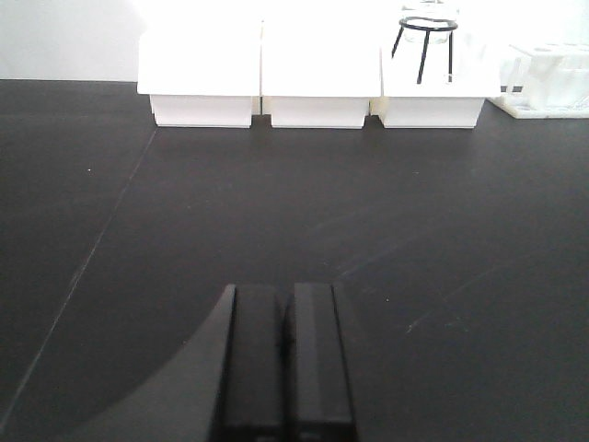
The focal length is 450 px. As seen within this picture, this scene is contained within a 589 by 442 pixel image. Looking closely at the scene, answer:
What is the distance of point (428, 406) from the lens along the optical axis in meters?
0.264

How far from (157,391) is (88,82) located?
0.790 meters

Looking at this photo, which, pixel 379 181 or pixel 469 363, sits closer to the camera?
pixel 469 363

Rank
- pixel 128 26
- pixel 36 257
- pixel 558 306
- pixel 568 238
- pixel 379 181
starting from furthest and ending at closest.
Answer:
pixel 128 26, pixel 379 181, pixel 568 238, pixel 36 257, pixel 558 306

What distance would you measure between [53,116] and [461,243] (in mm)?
551

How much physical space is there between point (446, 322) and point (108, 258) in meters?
0.266

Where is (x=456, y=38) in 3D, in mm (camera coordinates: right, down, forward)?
(259, -241, 680)

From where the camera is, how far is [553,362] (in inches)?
11.56

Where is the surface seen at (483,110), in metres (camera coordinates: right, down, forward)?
(0.309, -0.138, 0.702)

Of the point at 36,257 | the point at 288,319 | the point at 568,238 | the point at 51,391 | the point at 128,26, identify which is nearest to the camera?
the point at 288,319

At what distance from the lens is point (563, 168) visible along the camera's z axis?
538 millimetres

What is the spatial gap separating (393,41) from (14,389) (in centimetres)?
59.8

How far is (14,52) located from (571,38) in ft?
3.058

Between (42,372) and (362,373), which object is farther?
(42,372)

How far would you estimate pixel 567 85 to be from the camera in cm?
68.5

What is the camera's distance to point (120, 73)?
772mm

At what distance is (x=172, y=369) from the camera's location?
0.264ft

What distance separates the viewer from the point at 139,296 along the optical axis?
1.103 feet

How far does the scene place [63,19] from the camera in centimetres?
72.4

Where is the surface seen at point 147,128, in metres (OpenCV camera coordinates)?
(-0.180, -0.096, 0.609)

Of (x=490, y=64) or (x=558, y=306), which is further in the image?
(x=490, y=64)

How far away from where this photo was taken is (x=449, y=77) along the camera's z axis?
0.672 m

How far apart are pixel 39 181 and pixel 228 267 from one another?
0.249m
